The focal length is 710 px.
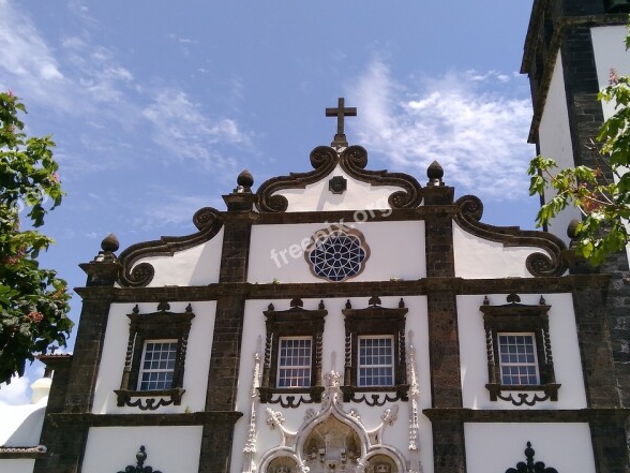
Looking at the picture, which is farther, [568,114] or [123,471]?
[568,114]

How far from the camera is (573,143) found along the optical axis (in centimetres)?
2064

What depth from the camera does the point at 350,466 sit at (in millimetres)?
17097

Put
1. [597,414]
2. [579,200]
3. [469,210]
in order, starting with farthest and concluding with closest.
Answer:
[469,210]
[597,414]
[579,200]

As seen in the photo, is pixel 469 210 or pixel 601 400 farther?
pixel 469 210

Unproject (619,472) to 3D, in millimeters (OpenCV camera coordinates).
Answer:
(7030, 5437, 15886)

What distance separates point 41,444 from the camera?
18593mm

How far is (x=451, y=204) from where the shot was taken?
19.6m

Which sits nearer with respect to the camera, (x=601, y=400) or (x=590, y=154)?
(x=601, y=400)

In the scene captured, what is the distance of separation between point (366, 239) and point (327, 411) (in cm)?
492

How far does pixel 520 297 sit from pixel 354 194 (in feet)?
18.2

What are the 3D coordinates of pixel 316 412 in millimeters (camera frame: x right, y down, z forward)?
(41, 4356, 17534)

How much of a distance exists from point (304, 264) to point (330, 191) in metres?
2.38

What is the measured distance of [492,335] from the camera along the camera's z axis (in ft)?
58.5

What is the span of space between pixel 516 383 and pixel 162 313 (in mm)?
9467

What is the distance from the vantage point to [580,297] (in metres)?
17.9

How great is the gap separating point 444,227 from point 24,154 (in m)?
11.4

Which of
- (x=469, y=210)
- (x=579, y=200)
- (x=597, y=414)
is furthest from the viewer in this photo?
(x=469, y=210)

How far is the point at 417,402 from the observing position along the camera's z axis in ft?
56.4

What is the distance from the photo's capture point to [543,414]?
54.7 feet

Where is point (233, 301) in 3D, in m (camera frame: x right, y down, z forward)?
(-2.18, 1.75, 19.15)

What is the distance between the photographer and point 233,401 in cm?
1793

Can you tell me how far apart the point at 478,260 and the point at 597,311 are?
3315mm
